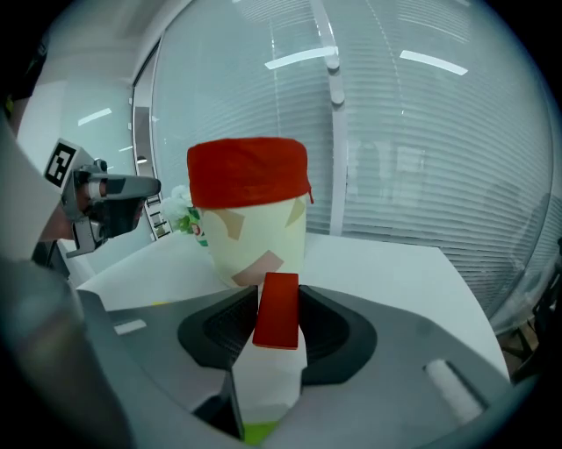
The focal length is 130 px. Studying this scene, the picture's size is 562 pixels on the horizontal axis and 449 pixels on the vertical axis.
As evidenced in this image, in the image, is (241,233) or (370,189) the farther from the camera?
(370,189)

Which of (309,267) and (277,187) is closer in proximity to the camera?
(277,187)

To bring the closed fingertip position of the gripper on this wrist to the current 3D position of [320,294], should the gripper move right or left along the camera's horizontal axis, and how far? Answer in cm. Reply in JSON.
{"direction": "right", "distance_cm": 3.5}

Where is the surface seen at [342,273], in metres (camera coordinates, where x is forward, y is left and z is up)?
(0.206, -0.107, -0.090)

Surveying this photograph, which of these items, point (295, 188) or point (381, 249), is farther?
point (381, 249)

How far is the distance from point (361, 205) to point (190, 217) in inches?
16.46

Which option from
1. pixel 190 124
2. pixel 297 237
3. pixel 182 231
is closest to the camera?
pixel 297 237

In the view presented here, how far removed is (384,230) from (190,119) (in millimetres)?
836

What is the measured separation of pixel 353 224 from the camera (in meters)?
0.328

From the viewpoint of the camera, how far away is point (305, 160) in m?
0.162

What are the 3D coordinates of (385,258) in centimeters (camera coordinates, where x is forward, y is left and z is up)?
(22.2, -21.3, -7.6)

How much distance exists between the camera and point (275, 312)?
0.291 ft

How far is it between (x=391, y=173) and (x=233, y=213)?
34.5 centimetres

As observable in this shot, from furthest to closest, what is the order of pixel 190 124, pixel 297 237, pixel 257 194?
1. pixel 190 124
2. pixel 297 237
3. pixel 257 194

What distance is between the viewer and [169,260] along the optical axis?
253 mm

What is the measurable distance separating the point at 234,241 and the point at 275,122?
0.344m

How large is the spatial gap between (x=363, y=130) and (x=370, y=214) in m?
0.205

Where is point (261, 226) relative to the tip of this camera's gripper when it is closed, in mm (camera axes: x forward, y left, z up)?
(40, 15, 47)

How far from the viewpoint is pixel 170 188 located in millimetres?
679

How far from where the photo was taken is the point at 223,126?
15.13 inches

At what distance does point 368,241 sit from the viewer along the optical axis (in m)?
0.286

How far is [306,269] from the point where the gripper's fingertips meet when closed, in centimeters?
13.4

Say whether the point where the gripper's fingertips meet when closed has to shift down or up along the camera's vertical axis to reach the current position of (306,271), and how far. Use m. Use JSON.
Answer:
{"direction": "down", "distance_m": 0.035}

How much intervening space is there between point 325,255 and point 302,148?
8.00 inches

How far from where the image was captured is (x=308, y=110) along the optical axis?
10.67 inches

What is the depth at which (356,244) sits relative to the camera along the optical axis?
282 mm

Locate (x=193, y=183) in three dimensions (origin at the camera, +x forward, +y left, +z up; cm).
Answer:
(14.2, 10.7, 4.6)
